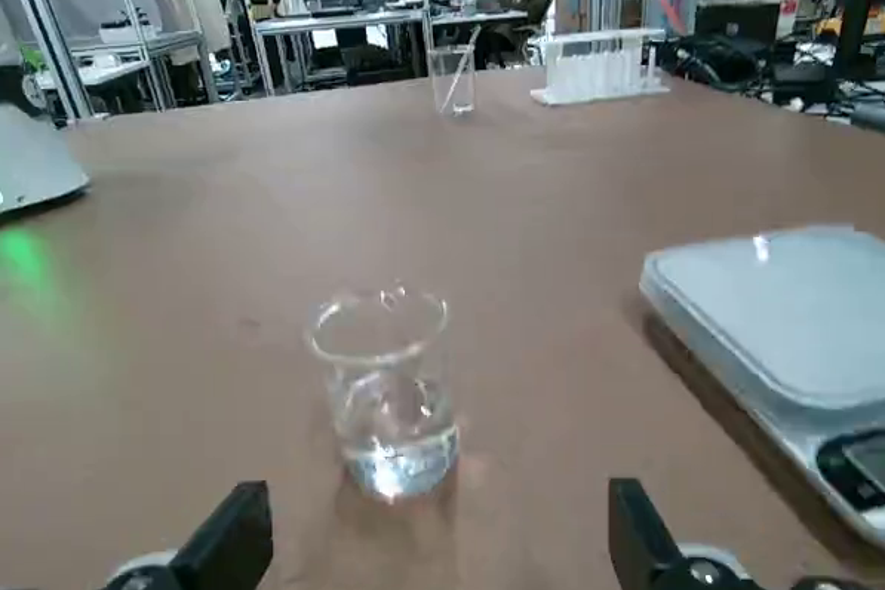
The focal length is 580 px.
How would the gripper need to translate, in its own coordinates, for its tips to touch the balance at (819, 323)?
Options: 6.6 in right, 0.8 in down, 4.5 in forward | 6.6 in left, 0.8 in up, 4.5 in forward | 6.6 in right, 0.8 in up, 4.5 in forward | 6.6 in left, 0.8 in down, 4.5 in forward
6.6 in right, 0.8 in up, 4.5 in forward
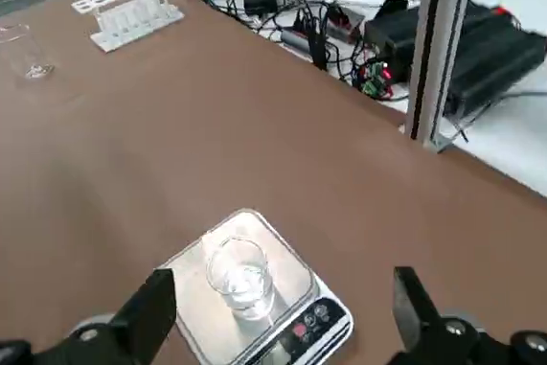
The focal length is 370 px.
How would the gripper need to translate, in its own coordinates, for its tips to touch the balance at (254, 307)?
Options: 1.9 in right, 5.9 in up, 8.7 in forward | 1.9 in right, 5.9 in down, 8.7 in forward | 1.9 in left, 5.9 in down, 8.7 in forward | 1.9 in left, 5.9 in up, 8.7 in forward
1.9 in left, 5.9 in down, 8.7 in forward
